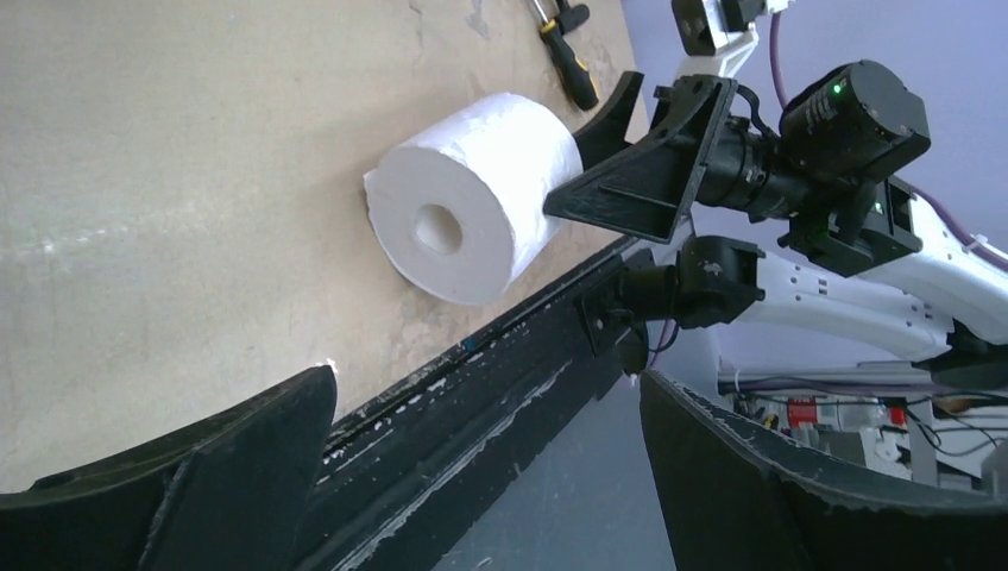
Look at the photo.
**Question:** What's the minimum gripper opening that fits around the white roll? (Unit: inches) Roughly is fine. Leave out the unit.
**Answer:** 4

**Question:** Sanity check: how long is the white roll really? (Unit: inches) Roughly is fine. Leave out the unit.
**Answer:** 6

